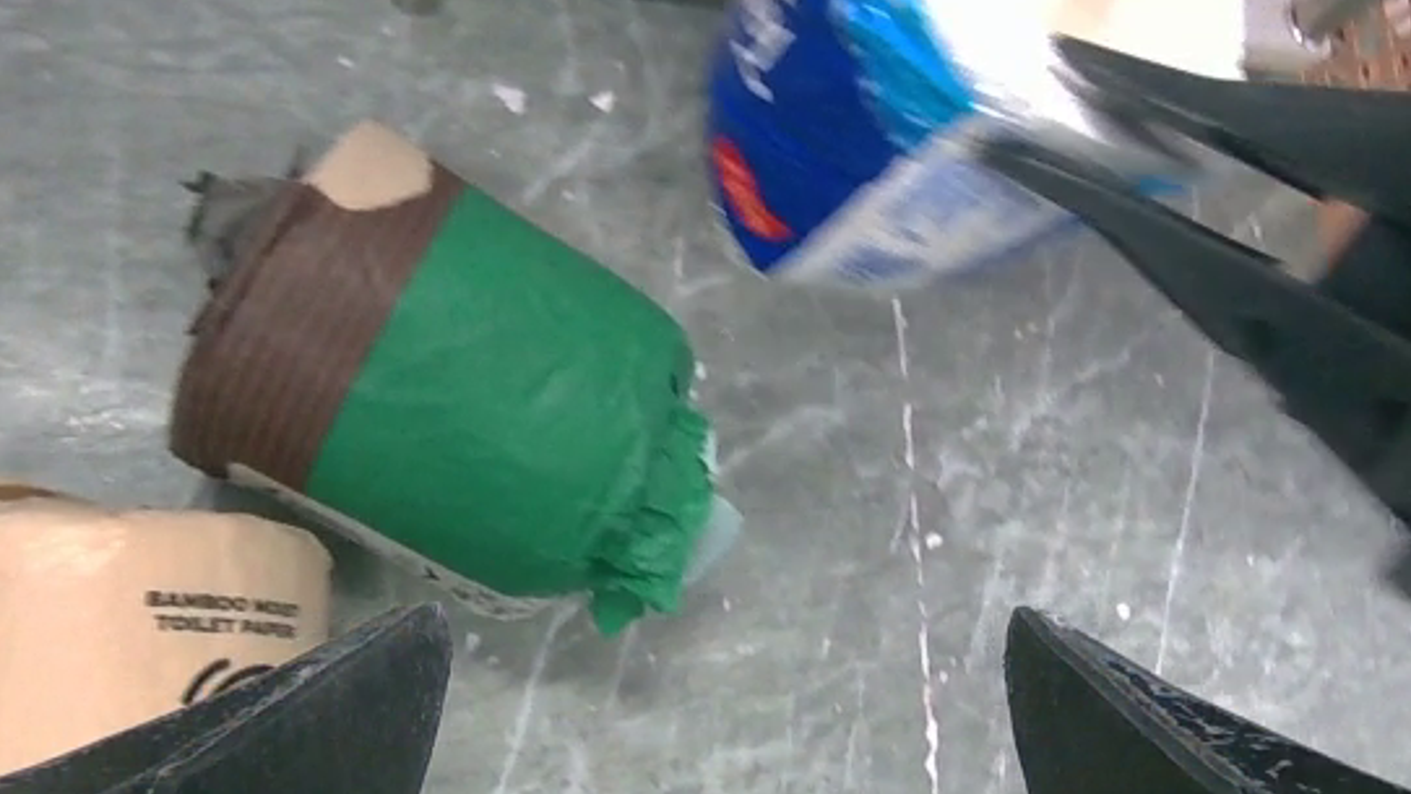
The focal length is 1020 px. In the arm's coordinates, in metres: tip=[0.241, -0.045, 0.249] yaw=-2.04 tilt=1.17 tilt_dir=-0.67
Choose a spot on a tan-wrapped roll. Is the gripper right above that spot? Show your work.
Tan-wrapped roll: pixel (84, 620)
Going straight down, the gripper lands at: (481, 710)
Offset right in the picture ≈ -0.108 m
Offset up in the picture ≈ 0.011 m
Picture right, in the arm's axes = (cos(yaw), sin(yaw)) = (cos(-2.04), sin(-2.04)) = (-0.452, -0.892)
Picture up, in the arm's axes = (-sin(yaw), cos(yaw)) = (0.892, -0.452)
Move = offset right × picture right + offset up × picture up = -0.108 × (-0.452, -0.892) + 0.011 × (0.892, -0.452) = (0.059, 0.091) m
Goal = tip + move = (0.241, -0.045) + (0.059, 0.091) = (0.300, 0.046) m
Length of the move = √(0.059² + 0.091²) = 0.108 m
Lined up (within 0.02 m)? 0.108 ≥ 0.02, so no
